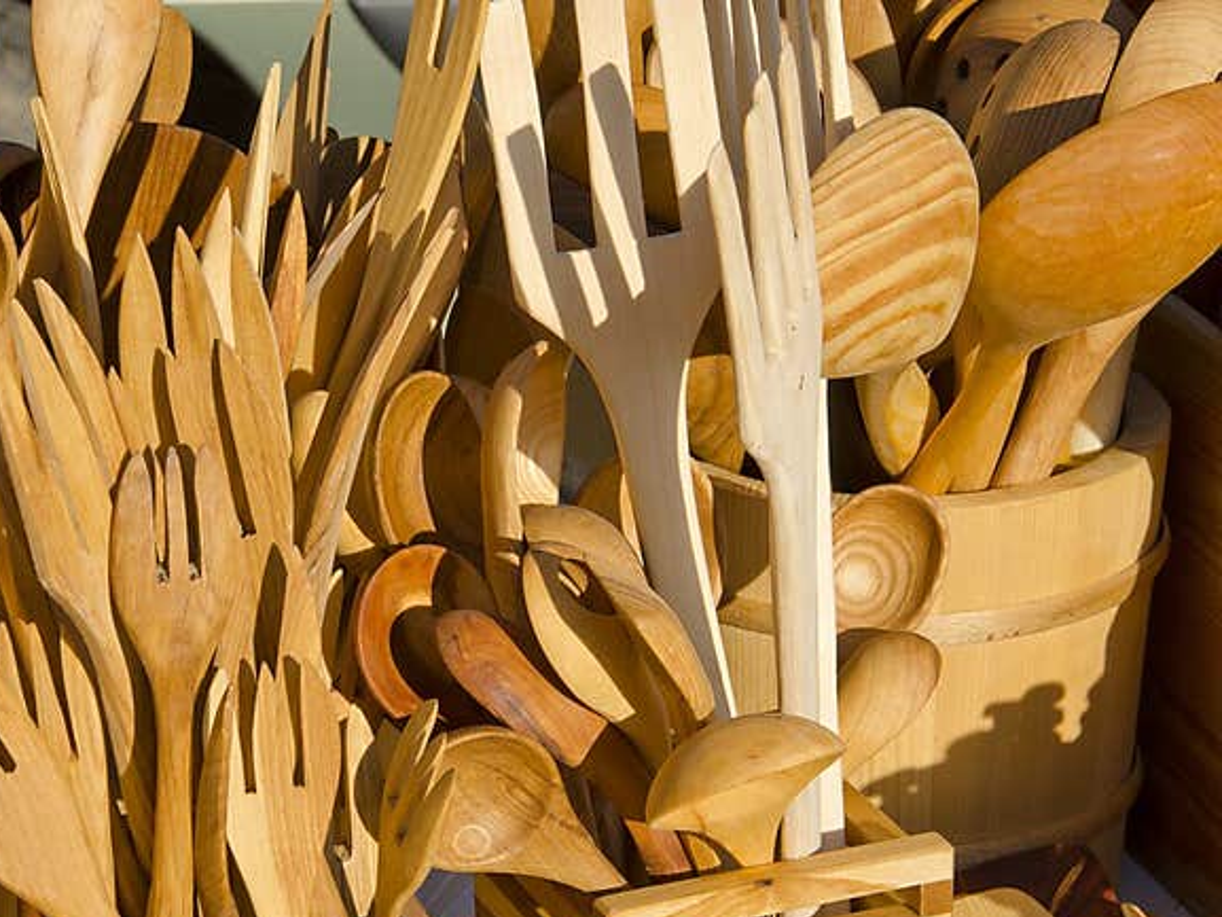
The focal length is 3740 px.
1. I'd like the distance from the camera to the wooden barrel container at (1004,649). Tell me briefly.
1.35 meters from the camera.
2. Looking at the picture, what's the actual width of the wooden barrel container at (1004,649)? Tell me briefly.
Something like 0.19 meters.
